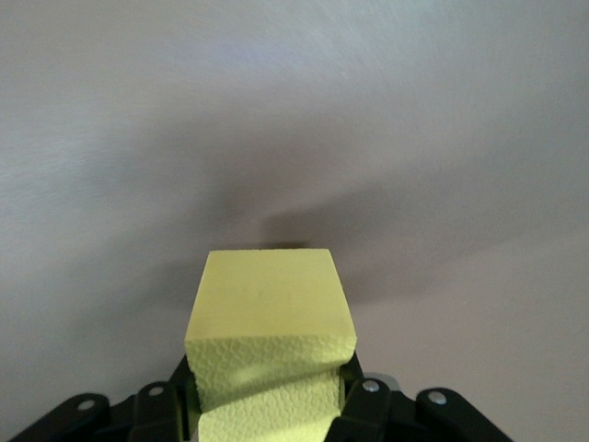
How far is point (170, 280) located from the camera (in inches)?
8.54

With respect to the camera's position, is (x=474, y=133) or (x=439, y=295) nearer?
(x=474, y=133)

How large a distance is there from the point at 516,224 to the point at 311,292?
140 millimetres

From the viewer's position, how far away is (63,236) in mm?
206

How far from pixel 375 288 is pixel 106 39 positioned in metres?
0.196

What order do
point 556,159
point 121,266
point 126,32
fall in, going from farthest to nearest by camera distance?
point 121,266, point 556,159, point 126,32

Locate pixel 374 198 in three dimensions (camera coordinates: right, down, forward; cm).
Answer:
(4.3, -1.3, 19.9)

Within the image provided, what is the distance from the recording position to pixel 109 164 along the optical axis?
191mm

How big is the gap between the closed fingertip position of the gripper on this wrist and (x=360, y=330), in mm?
84

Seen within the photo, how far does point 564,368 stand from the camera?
0.243 meters

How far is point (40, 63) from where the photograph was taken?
0.569 feet

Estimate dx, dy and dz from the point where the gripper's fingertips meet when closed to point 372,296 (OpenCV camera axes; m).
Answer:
(0.058, -0.014, 0.057)

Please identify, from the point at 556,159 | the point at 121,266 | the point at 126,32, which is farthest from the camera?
the point at 121,266

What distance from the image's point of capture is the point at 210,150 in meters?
0.189

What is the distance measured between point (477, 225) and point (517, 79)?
78mm

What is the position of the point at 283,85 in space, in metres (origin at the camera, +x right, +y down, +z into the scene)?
(-0.006, -0.068, 0.177)

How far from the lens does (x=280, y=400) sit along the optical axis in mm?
129

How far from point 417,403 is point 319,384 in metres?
0.034

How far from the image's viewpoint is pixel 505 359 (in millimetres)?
240

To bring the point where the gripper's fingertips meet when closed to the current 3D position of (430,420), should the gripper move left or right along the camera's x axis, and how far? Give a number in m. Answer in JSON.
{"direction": "right", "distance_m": 0.048}

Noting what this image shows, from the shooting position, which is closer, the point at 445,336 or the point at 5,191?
the point at 5,191

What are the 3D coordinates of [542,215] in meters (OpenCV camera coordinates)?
(0.141, -0.004, 0.202)

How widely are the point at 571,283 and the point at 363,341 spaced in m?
0.133

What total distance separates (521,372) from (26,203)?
0.332 meters

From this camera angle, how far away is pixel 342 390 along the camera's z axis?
0.126 m

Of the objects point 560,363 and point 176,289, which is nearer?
point 176,289

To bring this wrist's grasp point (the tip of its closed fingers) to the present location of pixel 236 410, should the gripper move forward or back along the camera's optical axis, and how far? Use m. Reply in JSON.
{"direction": "back", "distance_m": 0.036}
